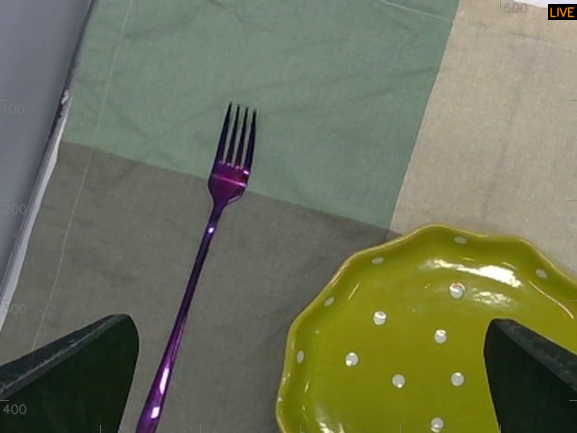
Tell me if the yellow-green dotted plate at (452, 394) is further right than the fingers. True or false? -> True
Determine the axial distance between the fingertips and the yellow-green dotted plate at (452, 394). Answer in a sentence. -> Only counting the approach direction, the yellow-green dotted plate at (452, 394) is forward of the fingertip plane by 7.4 cm.
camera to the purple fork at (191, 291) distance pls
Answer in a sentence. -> The camera sees the purple fork at (191, 291) at a depth of 35.8 cm.
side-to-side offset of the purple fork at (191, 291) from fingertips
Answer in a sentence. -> The lateral move that lines the hand up with the purple fork at (191, 291) is 8.1 cm left.
